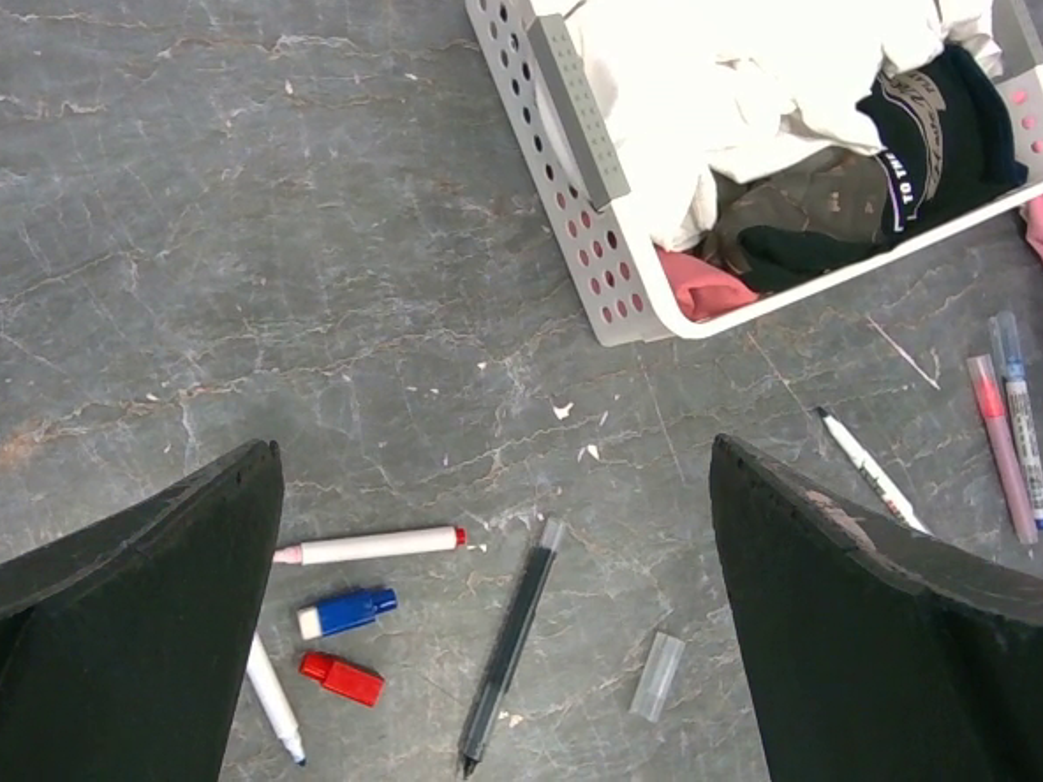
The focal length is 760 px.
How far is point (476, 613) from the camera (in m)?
0.344
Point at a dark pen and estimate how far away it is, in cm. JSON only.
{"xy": [539, 560], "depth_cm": 35.3}
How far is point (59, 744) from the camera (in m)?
0.074
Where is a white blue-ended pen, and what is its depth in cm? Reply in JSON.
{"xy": [888, 492], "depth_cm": 43.1}
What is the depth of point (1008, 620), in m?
0.064
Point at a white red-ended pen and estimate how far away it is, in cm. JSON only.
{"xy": [432, 539], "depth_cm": 33.3}
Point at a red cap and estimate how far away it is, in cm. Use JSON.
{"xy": [349, 680], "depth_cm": 30.9}
